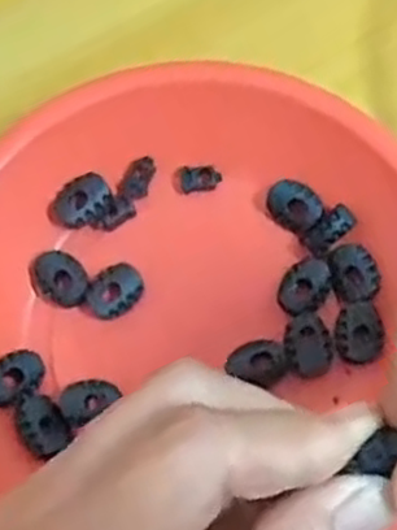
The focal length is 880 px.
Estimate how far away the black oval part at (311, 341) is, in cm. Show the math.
Edges: (308, 312), (308, 378)
Real size ≈ 2.4 cm
Apparent size = 378 - 312 = 66 px
Distance from the camera = focal length × real size / apparent size = 880 × 2.4 / 66 = 32.0 cm
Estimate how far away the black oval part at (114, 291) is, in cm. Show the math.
Edges: (86, 291), (143, 291)
Real size ≈ 2.1 cm
Apparent size = 143 - 86 = 57 px
Distance from the camera = focal length × real size / apparent size = 880 × 2.1 / 57 = 32.4 cm
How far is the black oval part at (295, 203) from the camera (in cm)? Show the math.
Edges: (271, 186), (316, 225)
Real size ≈ 2.3 cm
Apparent size = √((316 - 271)² + (225 - 186)²) = 60 px
Distance from the camera = focal length × real size / apparent size = 880 × 2.3 / 60 = 33.7 cm
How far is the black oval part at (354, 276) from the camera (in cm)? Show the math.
Edges: (353, 243), (353, 302)
Real size ≈ 2.2 cm
Apparent size = 302 - 243 = 59 px
Distance from the camera = focal length × real size / apparent size = 880 × 2.2 / 59 = 32.8 cm
